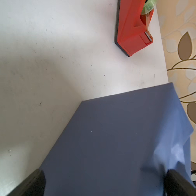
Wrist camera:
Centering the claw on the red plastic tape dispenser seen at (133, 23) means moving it 0.06 m to the right and 0.11 m up.
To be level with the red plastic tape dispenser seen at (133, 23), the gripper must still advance 0.25 m.
